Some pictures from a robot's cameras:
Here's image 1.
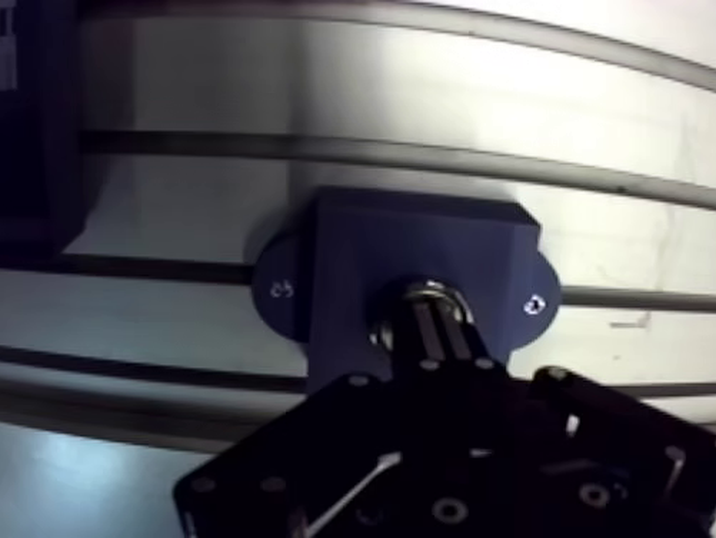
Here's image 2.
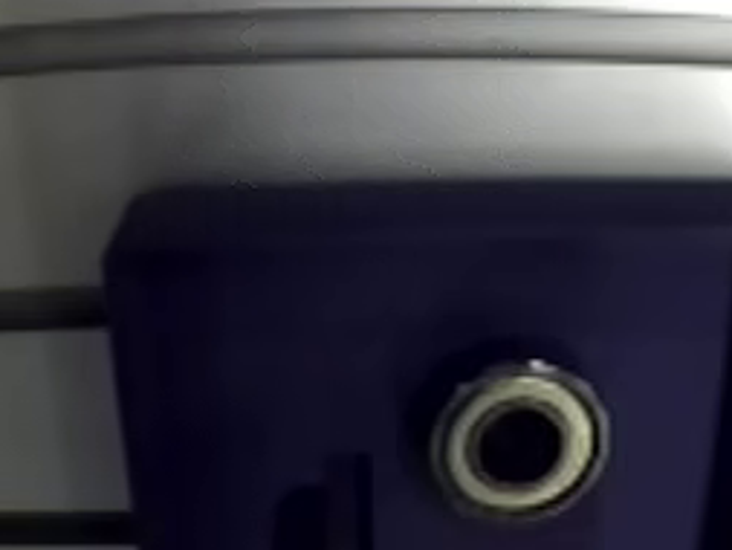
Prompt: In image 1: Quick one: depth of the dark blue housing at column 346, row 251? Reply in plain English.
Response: It's roughly 17.7 centimetres from the lens.

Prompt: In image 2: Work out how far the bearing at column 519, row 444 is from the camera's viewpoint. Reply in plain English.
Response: The bearing at column 519, row 444 sits about 20.8 centimetres away.

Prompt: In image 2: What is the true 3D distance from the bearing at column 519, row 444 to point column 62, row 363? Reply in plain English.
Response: approx 9.0 centimetres

